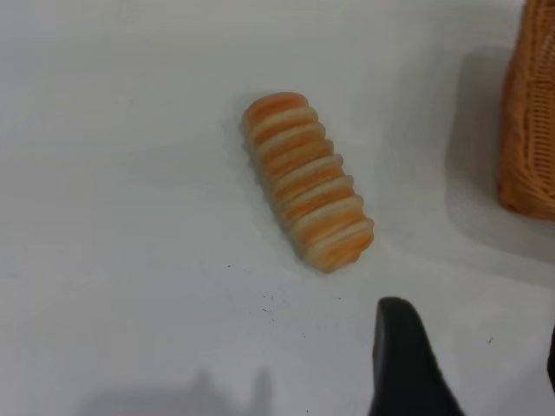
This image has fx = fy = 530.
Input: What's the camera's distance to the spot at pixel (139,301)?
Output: 13.3 in
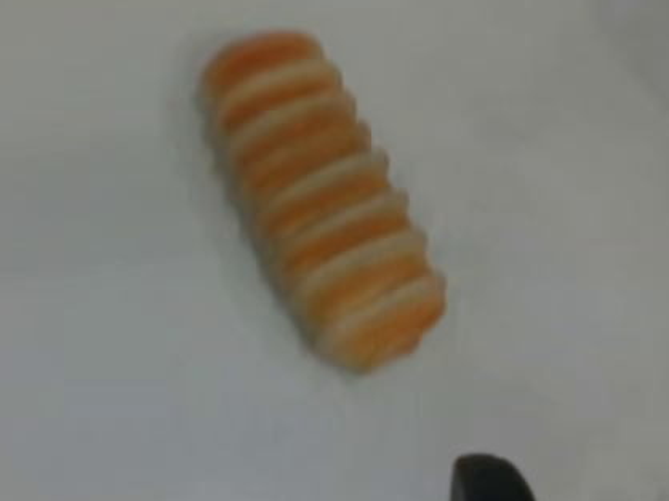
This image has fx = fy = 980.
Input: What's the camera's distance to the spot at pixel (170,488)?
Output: 13.1 in
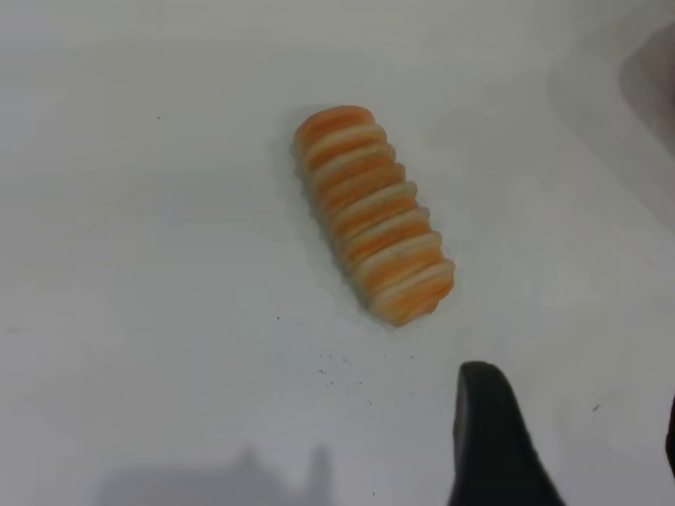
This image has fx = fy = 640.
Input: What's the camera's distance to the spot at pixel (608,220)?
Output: 16.9 in
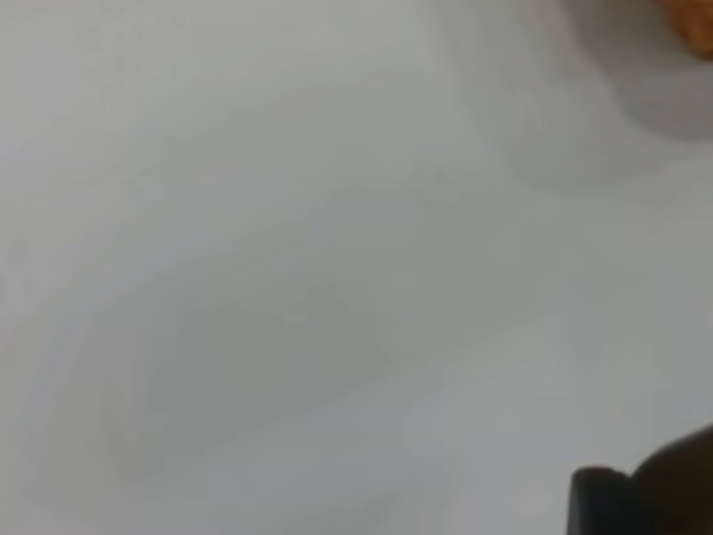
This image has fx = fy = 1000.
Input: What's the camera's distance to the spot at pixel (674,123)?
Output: 17.1 in
